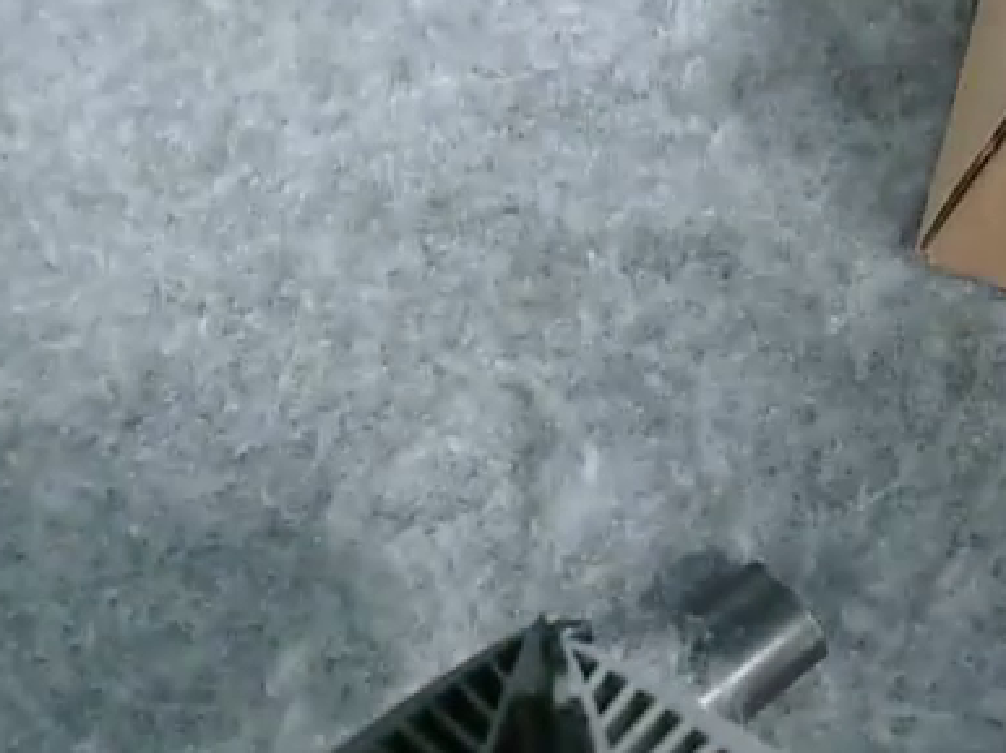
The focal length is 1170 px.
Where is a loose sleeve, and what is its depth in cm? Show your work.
Position in the image: (754, 637)
Opposite edges: (700, 678), (799, 597)
Apparent size = sqrt((799 - 700)**2 + (678 - 597)**2) = 128 px
Physical size ~ 1.7 cm
Distance from the camera = focal length * physical size / apparent size = 1170 * 1.7 / 128 = 15.5 cm
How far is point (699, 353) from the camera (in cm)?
18.1
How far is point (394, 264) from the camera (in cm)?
18.2
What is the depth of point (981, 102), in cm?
17.0
